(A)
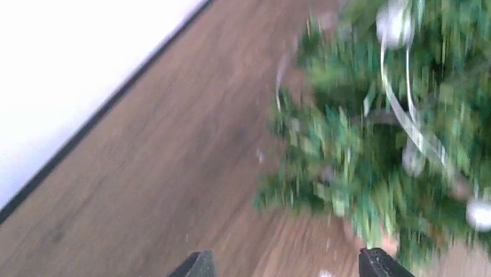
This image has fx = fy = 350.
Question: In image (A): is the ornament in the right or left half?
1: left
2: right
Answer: 2: right

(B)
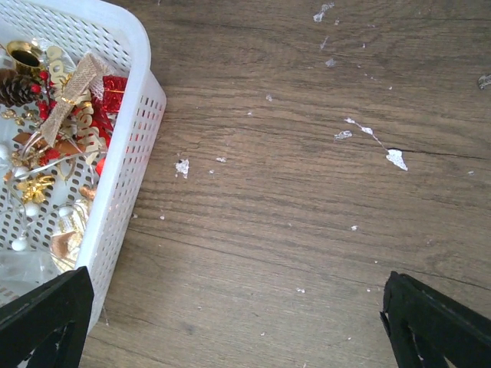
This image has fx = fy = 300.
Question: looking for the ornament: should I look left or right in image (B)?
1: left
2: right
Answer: 1: left

